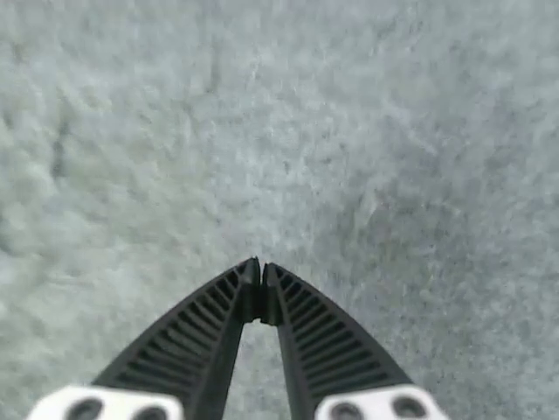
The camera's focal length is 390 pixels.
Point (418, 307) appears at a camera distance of 7.7 inches.
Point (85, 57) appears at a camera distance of 9.1 inches.
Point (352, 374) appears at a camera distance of 3.3 inches.
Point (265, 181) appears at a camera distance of 8.4 inches.
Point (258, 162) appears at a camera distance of 8.5 inches.
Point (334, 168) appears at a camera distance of 8.4 inches.
